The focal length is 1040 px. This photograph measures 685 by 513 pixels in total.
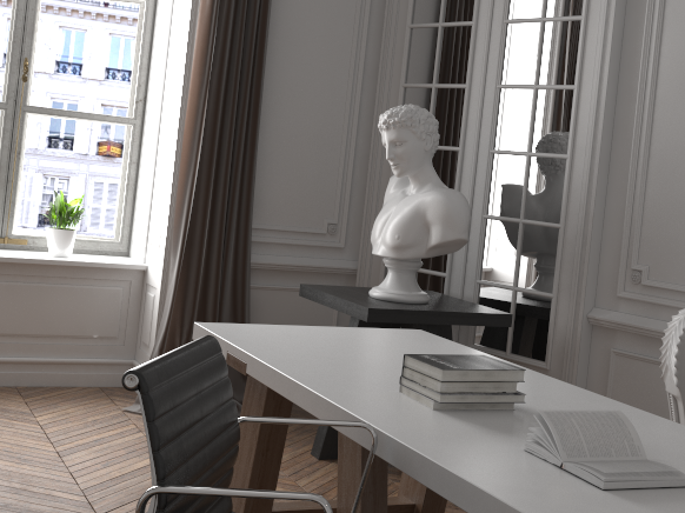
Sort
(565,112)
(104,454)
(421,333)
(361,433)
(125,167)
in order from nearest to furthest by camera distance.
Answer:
(361,433) → (421,333) → (104,454) → (565,112) → (125,167)

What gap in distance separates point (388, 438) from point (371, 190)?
367 cm

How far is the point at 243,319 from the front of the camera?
5645mm

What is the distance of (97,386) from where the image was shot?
5844 mm

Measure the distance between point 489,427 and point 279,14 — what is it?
370cm

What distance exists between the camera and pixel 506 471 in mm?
2129

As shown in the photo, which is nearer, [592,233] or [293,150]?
[592,233]

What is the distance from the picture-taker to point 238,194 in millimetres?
5607

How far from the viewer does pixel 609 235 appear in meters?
4.79

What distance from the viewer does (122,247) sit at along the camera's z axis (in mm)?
6137

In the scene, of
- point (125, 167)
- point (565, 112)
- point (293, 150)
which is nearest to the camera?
point (565, 112)

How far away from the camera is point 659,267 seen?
4.59m

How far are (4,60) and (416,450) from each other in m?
7.17

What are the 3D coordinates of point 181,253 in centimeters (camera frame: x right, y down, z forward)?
(-83, -2, 543)

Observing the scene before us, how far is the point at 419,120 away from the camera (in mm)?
4785

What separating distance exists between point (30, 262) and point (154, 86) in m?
1.22

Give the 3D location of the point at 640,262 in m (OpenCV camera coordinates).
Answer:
(1.34, 0.03, 4.67)

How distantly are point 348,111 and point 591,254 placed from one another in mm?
1788

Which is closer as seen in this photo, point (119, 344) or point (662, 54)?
point (662, 54)

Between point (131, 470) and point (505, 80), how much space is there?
258 centimetres

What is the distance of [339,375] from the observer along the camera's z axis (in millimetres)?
2935

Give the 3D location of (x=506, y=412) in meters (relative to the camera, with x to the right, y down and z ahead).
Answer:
(0.42, 0.39, 2.68)

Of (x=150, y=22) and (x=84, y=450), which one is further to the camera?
(x=150, y=22)
